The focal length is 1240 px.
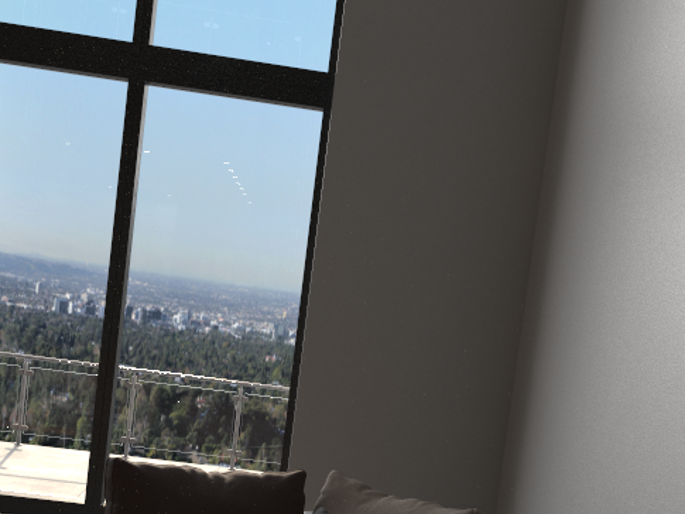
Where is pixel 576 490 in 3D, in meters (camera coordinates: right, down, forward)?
(0.78, 0.78, 4.04)

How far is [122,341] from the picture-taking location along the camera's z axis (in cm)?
573

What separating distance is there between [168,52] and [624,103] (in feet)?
7.46

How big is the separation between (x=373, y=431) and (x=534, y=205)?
1235 mm

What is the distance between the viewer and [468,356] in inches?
217

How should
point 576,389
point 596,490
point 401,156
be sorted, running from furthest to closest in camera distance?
point 401,156 > point 576,389 > point 596,490

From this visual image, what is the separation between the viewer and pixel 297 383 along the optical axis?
5.65 meters

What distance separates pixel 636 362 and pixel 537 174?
209cm

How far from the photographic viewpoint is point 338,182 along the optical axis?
551 centimetres

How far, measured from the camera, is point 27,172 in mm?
5744

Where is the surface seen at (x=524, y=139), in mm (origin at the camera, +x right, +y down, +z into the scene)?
(807, -513, 5547)

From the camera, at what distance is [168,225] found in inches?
227

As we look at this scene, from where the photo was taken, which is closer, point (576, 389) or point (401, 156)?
point (576, 389)

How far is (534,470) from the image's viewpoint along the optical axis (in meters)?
4.77

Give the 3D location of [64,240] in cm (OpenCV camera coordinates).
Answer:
(-124, -6, 574)

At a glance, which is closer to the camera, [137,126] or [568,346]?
[568,346]

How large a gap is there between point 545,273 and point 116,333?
1.94 m

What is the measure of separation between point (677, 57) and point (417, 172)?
1999mm

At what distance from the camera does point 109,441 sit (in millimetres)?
5680

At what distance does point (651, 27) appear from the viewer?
4.00 m

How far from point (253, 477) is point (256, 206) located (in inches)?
64.5

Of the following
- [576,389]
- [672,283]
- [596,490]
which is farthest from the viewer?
[576,389]

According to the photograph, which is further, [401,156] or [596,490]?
[401,156]
